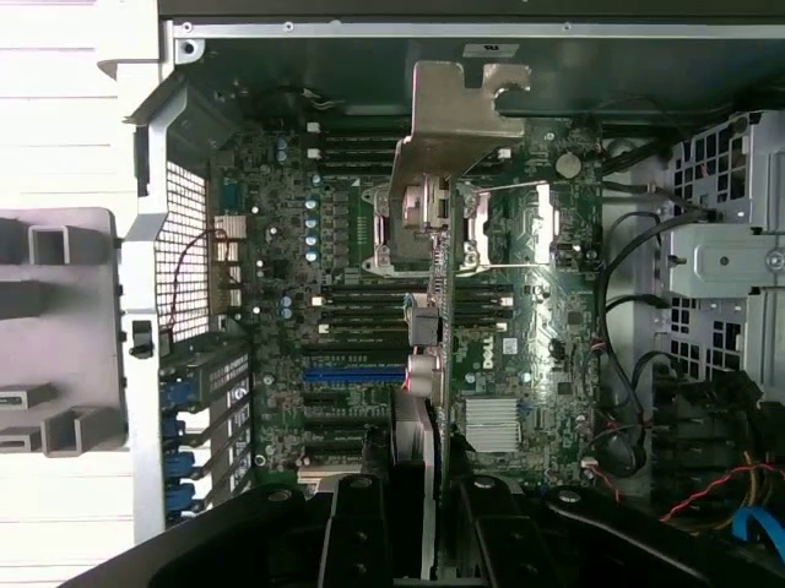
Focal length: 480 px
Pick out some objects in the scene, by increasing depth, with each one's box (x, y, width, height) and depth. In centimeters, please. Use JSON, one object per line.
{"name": "black cable", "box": [596, 209, 113, 209], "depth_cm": 31.6}
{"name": "black cable", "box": [588, 94, 105, 47], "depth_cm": 37.3}
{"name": "green motherboard", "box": [211, 118, 390, 367], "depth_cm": 37.6}
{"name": "black cable", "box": [632, 350, 54, 40], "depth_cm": 37.7}
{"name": "silver heatsink", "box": [466, 398, 55, 55], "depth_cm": 39.3}
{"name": "black cable", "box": [602, 123, 71, 17], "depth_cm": 39.3}
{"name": "black cable", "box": [601, 137, 77, 39], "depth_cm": 39.8}
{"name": "black cable", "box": [602, 181, 96, 28], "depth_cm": 40.1}
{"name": "black cable", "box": [606, 294, 65, 18], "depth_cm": 40.2}
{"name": "gray plastic tray", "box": [0, 208, 126, 249], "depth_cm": 40.8}

